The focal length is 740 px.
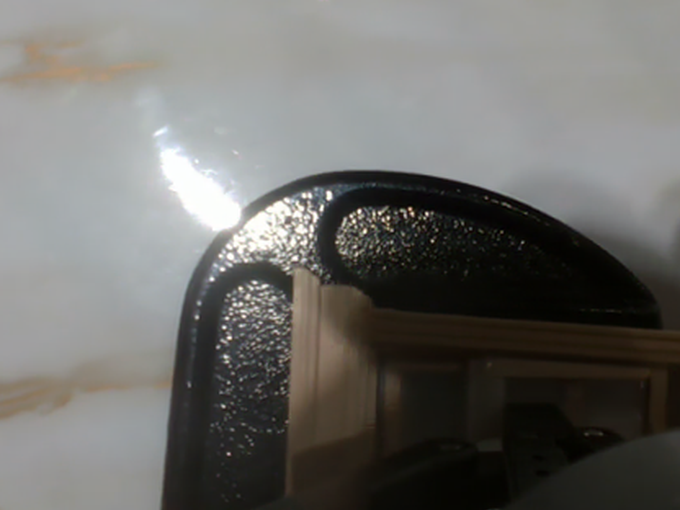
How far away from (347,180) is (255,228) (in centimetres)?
2.9

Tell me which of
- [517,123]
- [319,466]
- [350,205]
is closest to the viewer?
[319,466]

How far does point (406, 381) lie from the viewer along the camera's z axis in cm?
19.9

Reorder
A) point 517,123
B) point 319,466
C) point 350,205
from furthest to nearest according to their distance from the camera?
point 517,123
point 350,205
point 319,466

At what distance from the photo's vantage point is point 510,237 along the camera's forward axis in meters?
0.21

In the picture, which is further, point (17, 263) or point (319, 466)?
point (17, 263)

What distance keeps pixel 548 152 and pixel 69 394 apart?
6.38 inches

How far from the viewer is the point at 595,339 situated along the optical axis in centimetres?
19.0

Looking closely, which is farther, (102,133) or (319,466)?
(102,133)

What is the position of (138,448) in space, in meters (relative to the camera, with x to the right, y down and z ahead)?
(-0.059, 0.057, 0.223)

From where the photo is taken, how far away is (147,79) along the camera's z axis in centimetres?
22.2

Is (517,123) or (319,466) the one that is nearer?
(319,466)

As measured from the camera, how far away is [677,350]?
199 millimetres

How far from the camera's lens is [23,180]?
220 millimetres

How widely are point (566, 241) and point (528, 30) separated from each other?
0.07 m

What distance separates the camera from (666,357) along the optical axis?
0.20 m

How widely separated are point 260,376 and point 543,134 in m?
0.12

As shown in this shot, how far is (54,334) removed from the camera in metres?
0.22

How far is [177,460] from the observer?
0.700 feet

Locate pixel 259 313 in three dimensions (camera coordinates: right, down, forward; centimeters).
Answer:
(-2.3, 1.6, 21.2)

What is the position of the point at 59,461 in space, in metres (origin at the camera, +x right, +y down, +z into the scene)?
(-0.080, 0.059, 0.221)

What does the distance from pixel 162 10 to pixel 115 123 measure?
0.118 feet

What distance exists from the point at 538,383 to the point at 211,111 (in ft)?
0.40
